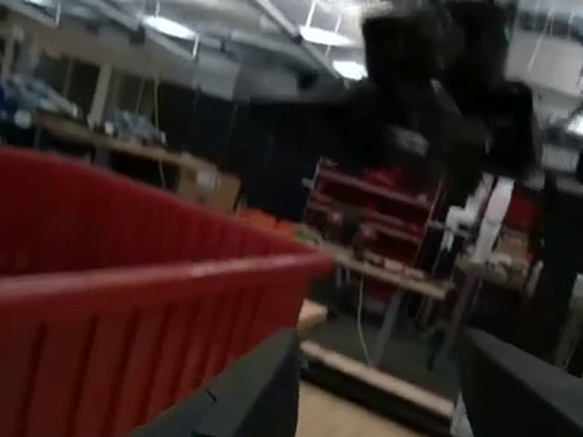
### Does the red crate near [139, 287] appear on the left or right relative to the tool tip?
Confirmed: left.

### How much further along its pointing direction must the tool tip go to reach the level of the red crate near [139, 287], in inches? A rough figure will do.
6in from the fingertips.

